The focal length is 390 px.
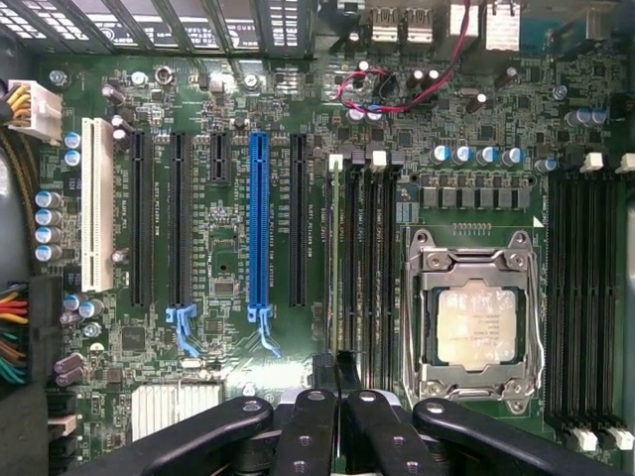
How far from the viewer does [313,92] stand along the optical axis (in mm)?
210

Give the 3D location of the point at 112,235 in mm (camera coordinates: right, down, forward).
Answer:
(-107, -4, 203)

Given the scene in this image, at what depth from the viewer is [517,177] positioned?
0.707 feet

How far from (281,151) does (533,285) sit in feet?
0.513

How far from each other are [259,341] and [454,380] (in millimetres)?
108

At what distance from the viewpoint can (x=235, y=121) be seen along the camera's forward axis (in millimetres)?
206

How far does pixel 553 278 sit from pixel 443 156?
92mm

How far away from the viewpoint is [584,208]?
0.707 feet

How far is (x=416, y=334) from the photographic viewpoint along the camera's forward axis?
21.2cm

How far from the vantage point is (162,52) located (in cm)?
20.2

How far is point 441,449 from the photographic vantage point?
97 mm

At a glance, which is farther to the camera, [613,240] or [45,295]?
[613,240]

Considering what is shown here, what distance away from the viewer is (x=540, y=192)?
21.7cm

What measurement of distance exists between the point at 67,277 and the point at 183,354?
0.234 ft

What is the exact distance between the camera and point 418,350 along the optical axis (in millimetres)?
212

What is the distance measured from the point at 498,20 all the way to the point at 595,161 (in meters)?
0.087

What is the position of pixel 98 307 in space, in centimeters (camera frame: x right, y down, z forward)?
(-11.4, 3.4, 20.3)

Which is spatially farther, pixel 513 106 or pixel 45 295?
pixel 513 106

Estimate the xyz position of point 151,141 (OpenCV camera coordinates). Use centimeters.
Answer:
(-8.7, -5.3, 20.4)

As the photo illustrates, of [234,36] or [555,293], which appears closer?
[234,36]
